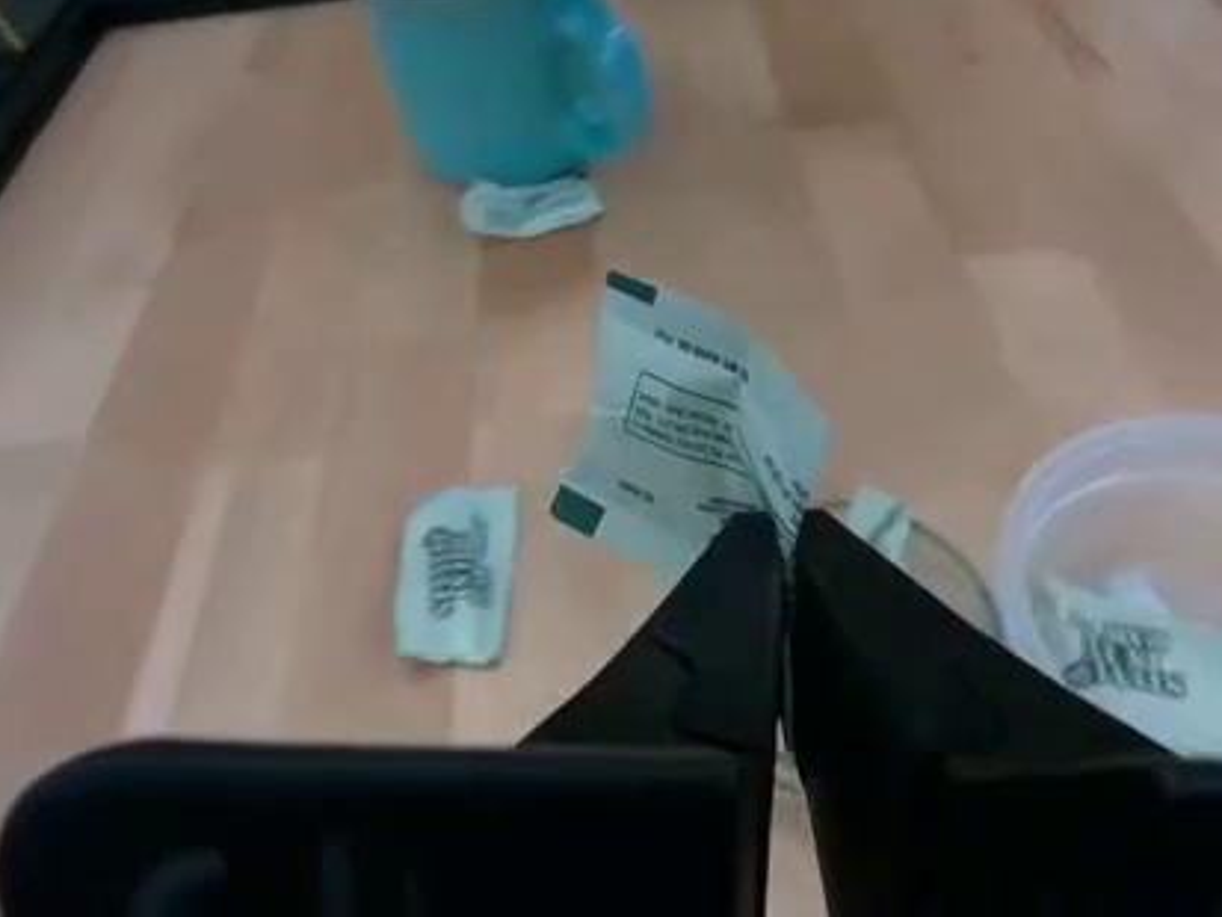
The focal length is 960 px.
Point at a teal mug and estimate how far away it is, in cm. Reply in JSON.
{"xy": [507, 42], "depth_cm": 36.8}
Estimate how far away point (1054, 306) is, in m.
0.35
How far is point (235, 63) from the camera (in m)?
0.53
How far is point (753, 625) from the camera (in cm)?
7.6
